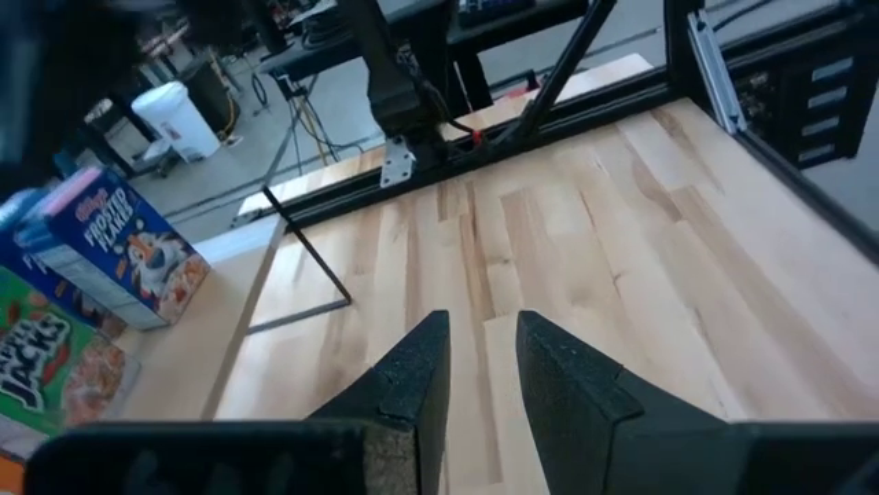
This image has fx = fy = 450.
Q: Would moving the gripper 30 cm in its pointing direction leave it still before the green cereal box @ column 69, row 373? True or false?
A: False
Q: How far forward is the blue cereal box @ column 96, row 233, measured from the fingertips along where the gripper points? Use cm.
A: About 21.9 cm
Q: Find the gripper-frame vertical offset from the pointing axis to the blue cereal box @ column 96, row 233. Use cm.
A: Down 4.4 cm
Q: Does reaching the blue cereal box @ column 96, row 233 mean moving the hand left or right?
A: Left
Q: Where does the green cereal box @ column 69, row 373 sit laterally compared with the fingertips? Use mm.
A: Left 263 mm
